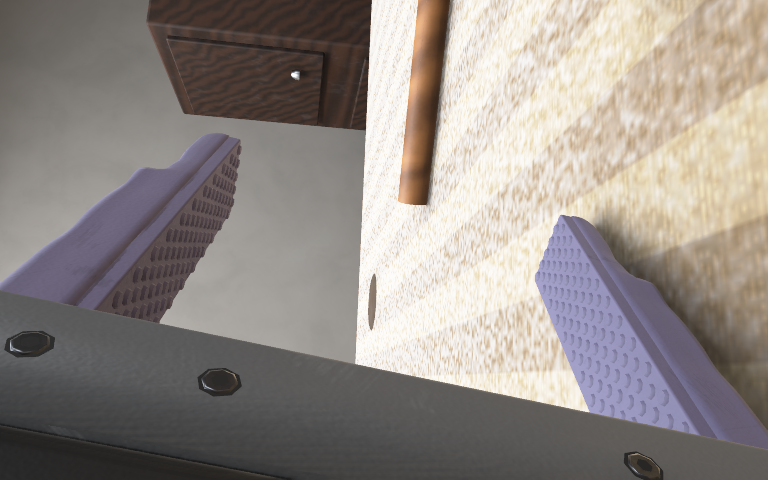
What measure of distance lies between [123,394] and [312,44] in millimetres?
1498

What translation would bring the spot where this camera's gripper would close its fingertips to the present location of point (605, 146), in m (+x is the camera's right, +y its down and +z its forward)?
(0.063, -0.020, -0.004)

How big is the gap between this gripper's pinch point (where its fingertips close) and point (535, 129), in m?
0.086

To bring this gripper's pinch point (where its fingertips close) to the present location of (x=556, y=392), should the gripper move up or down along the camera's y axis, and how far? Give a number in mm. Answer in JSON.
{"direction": "down", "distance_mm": 60}

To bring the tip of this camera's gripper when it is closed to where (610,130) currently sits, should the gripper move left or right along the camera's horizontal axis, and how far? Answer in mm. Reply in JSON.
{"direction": "right", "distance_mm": 64}

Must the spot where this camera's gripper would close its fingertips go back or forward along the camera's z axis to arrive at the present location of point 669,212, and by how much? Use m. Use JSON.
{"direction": "back", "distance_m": 0.038}

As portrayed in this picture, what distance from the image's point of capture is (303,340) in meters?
2.473

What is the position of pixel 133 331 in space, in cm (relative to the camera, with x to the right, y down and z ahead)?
(-3.0, 1.1, 7.2)

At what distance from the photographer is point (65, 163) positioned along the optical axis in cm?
249.7

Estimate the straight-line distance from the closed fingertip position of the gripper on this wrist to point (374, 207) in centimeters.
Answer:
60.1

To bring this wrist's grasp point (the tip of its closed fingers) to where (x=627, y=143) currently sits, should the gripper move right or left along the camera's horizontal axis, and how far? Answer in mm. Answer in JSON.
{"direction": "right", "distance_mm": 65}

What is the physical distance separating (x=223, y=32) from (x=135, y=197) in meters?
1.434

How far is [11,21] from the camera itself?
8.529 ft

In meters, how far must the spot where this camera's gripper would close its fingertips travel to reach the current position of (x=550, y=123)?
0.079

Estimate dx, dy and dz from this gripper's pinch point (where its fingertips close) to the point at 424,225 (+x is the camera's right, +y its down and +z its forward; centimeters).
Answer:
(2.7, -0.2, 26.3)

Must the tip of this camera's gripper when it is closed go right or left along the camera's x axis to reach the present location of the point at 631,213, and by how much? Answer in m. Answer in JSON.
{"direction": "right", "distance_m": 0.064}

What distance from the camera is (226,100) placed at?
5.757ft

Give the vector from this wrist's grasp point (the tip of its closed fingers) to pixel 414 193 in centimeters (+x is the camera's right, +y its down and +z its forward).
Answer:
(1.9, -2.5, 24.8)

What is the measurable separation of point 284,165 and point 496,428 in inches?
103.12

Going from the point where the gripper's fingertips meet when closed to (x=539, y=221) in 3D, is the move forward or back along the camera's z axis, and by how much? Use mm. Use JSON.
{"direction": "forward", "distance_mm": 43}
